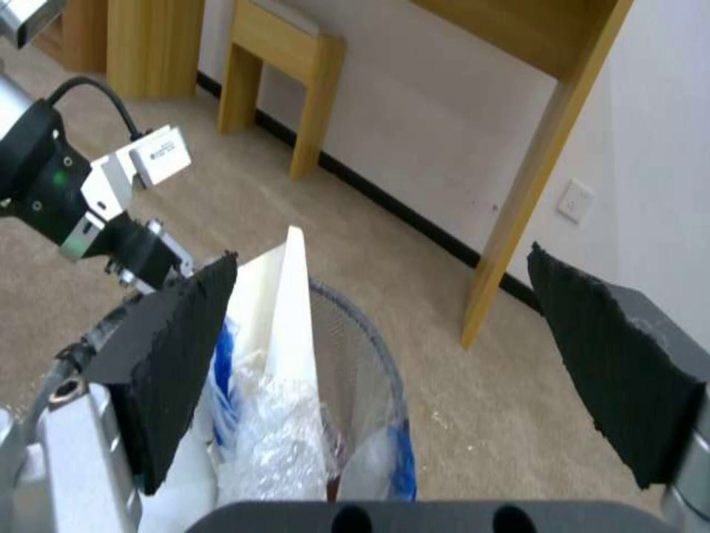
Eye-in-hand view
distance camera point 400,143
I need it in metres. Answer in JSON.

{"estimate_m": 1.44}

Point 473,420 nearer to the lens than point 579,326? Answer in JSON.

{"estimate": false}

What's the front-to-back distance from point 254,196 to point 524,236, relative to the camera, in metres? Answer in JSON.

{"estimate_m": 0.19}

